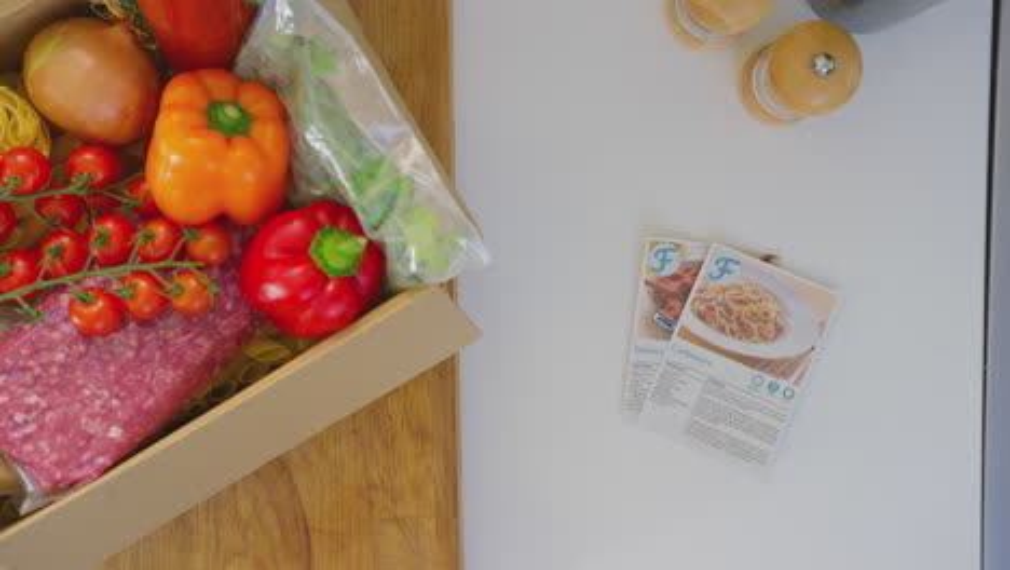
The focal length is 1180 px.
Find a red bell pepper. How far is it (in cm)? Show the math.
Pixel: (311, 270)
Edge pixels: (242, 290), (380, 249)
Size in pixels = sqrt((380 - 242)^2 + (290 - 249)^2) = 144 px
Real size ≈ 8.5 cm
Distance = focal length * real size / size in pixels = 1180 * 8.5 / 144 = 69.7 cm
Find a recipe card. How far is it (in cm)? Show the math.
Pixel: (739, 357)
Edge pixels: (700, 445), (778, 268)
Size in pixels = sqrt((778 - 700)^2 + (445 - 268)^2) = 193 px
Real size ≈ 13.7 cm
Distance = focal length * real size / size in pixels = 1180 * 13.7 / 193 = 83.8 cm
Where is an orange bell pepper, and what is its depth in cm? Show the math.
Pixel: (219, 150)
Edge pixels: (214, 70), (219, 214)
Size in pixels = sqrt((219 - 214)^2 + (214 - 70)^2) = 144 px
Real size ≈ 8.5 cm
Distance = focal length * real size / size in pixels = 1180 * 8.5 / 144 = 69.7 cm
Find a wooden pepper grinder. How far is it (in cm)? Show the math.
Pixel: (801, 74)
Edge pixels: (743, 102), (857, 46)
Size in pixels = sqrt((857 - 743)^2 + (102 - 46)^2) = 127 px
Real size ≈ 8.4 cm
Distance = focal length * real size / size in pixels = 1180 * 8.4 / 127 = 78.0 cm
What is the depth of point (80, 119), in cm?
72.7
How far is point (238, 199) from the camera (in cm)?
70.1
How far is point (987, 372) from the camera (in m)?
0.855
